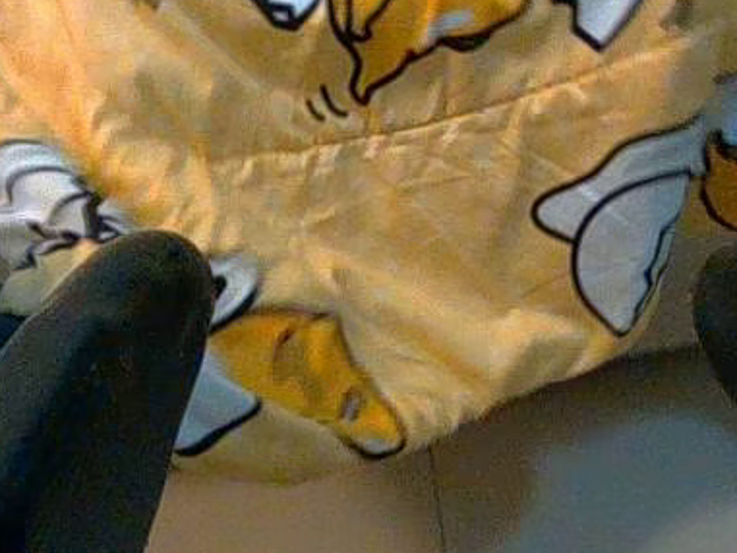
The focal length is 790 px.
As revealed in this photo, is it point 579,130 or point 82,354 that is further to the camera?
point 579,130

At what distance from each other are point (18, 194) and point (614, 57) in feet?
1.104

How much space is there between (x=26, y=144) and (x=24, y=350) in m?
0.382

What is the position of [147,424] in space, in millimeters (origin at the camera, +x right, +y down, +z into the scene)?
(-23, 15, 84)

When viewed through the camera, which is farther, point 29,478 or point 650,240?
point 650,240

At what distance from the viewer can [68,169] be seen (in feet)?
1.332

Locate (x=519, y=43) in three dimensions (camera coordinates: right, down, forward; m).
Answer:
(0.089, -0.138, 0.449)

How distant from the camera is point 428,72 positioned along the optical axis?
44.7 centimetres

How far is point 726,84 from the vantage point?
47.5cm

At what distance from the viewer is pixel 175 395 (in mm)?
94

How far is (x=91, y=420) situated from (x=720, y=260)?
0.075 metres

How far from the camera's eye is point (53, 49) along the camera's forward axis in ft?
1.484

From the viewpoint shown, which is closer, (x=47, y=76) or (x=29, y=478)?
(x=29, y=478)

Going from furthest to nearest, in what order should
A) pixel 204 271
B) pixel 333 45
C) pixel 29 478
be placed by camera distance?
pixel 333 45 → pixel 204 271 → pixel 29 478

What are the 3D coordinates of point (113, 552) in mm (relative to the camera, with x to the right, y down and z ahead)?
(-24, 26, 77)

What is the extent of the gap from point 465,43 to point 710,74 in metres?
0.149

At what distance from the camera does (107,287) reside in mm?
81

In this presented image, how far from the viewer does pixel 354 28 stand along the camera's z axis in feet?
1.392

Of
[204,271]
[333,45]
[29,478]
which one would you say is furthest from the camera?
[333,45]

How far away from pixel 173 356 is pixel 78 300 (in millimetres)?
14

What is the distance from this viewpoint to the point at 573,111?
0.469 meters

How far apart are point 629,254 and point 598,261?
0.068 feet

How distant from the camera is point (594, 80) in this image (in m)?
0.459
